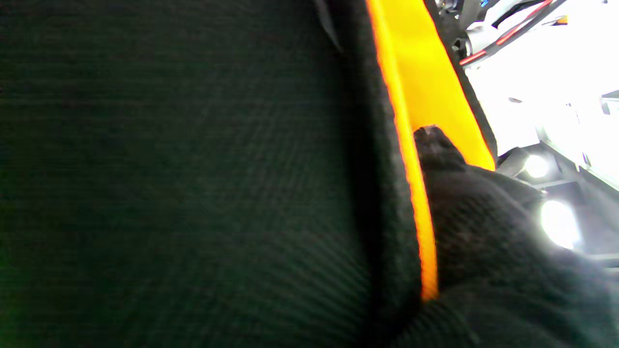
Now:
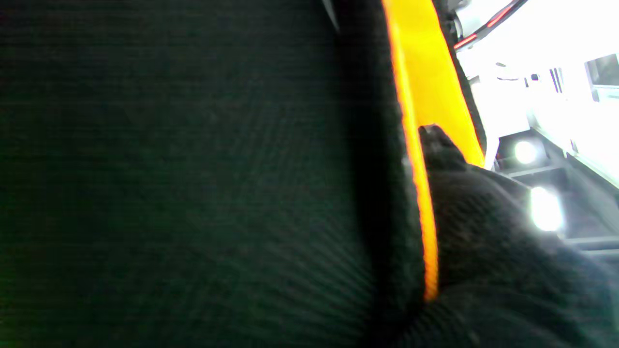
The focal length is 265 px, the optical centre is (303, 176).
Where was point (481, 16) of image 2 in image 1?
[487, 42]
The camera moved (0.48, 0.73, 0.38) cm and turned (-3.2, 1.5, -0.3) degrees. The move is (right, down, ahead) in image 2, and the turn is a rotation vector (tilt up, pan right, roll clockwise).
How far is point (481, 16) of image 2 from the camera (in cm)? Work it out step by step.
Same point in image 1: (487, 42)
Lens distortion: small
Corrected for the turn = (487, 42) rotated by (3.2, -1.5, 0.3) degrees = (483, 26)
Shift in y = 26 - 16 = 10 px
Pixels from centre = 26 - 176 = -150 px
Depth = (focal length × move down - pixels from centre × move ahead) / shift = (265 × 0.73 - (-150) × 0.38) / 10 = (193.45 - (-57)) / 10 = 250.45 / 10 = 25.0 cm
